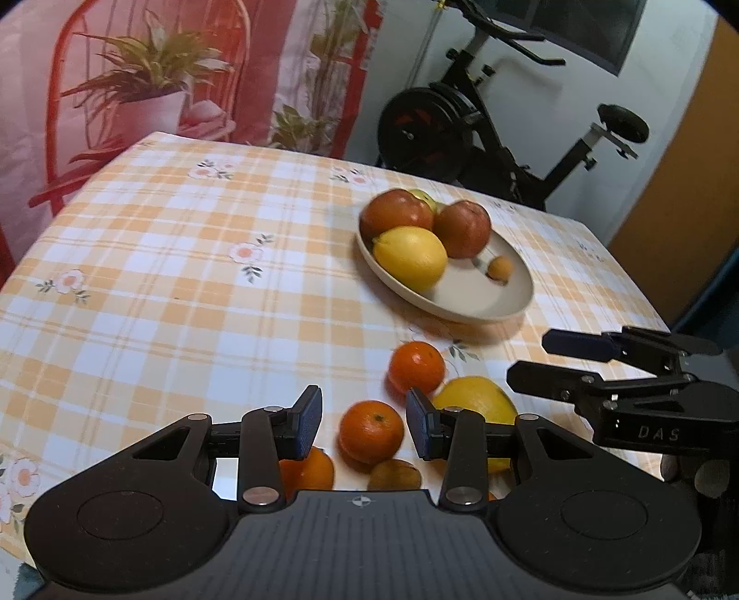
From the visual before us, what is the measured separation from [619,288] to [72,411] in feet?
2.31

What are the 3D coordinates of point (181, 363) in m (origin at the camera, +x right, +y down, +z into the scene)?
(-0.120, 0.033, 0.207)

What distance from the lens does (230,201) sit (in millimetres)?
349

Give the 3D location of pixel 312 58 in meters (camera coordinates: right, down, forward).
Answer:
(-0.124, -0.637, 0.687)

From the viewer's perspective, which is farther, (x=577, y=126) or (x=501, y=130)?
(x=501, y=130)

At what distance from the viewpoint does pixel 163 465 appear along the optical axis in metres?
0.06

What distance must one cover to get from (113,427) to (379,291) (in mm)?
237

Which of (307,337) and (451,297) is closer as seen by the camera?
(307,337)

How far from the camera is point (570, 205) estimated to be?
50.86 inches

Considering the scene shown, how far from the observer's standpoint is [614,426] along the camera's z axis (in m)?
0.11

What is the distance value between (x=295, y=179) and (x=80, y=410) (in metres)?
0.36

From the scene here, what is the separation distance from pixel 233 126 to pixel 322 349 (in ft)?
2.12

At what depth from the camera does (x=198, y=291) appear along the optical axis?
25.2cm

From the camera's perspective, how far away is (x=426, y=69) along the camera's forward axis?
1.40 meters

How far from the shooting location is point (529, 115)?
3.990ft

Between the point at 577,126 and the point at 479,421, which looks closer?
the point at 479,421

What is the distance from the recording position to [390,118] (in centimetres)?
139.0

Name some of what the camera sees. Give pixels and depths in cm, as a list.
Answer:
- exercise bike [485,134]: 116.6 cm
- beige plate [485,305]: 32.5 cm
- orange checked cloth [185,286]: 25.1 cm
- small brown fruit [395,476]: 16.9 cm
